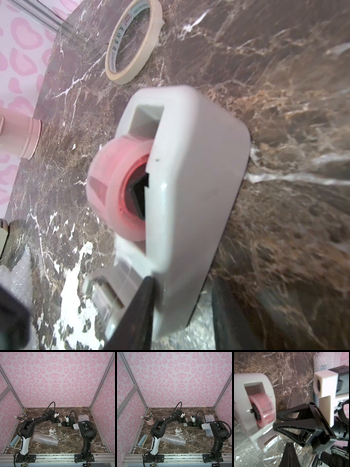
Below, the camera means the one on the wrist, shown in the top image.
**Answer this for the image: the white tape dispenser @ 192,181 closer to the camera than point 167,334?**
yes

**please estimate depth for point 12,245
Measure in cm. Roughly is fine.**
around 42 cm

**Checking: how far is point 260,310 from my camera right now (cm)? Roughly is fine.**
around 9 cm

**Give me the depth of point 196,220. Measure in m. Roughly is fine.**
around 0.09 m

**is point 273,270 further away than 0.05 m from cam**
yes

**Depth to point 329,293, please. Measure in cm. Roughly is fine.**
around 7 cm

